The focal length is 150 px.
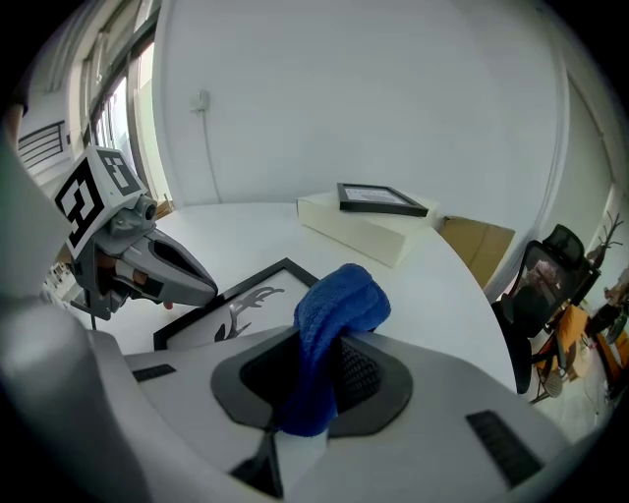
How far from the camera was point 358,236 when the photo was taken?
9.04 inches

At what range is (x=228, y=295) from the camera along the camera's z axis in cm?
16.1

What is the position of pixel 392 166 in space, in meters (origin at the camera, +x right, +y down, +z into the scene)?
(0.288, -0.311, 0.467)

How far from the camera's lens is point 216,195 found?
2.006 ft

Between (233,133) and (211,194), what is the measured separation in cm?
30.2

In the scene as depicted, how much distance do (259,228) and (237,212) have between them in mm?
197

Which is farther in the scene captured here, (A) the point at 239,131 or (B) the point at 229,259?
(A) the point at 239,131

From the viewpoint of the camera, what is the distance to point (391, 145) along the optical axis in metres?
0.425

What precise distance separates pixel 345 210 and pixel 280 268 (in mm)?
139

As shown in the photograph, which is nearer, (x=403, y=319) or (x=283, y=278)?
(x=403, y=319)

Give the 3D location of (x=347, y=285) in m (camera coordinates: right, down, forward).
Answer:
(0.024, 0.025, 0.104)

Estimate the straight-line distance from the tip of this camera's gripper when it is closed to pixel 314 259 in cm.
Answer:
13.0

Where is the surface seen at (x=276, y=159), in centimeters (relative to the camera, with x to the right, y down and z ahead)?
(-14.5, -35.0, 50.7)

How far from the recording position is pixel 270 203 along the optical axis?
525 mm

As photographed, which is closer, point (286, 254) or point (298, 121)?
point (286, 254)

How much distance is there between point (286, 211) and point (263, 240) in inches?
6.94

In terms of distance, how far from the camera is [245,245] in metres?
0.278

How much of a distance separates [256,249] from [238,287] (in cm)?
10.7

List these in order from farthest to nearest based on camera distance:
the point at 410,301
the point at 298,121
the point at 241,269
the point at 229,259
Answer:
the point at 298,121 → the point at 229,259 → the point at 241,269 → the point at 410,301

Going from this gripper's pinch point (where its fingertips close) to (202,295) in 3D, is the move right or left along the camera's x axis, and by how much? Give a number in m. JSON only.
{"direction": "left", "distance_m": 0.112}

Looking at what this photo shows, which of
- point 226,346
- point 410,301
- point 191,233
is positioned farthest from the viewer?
point 191,233

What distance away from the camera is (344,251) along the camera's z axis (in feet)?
0.805

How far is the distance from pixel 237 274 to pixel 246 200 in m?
0.517

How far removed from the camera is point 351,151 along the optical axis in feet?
1.516

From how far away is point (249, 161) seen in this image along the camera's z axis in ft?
1.701

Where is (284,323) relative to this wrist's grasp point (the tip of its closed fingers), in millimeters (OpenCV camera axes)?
(-22, 18, 28)

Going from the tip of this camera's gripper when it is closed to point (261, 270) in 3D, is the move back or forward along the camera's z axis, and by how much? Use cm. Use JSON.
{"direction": "forward", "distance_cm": 8.8}
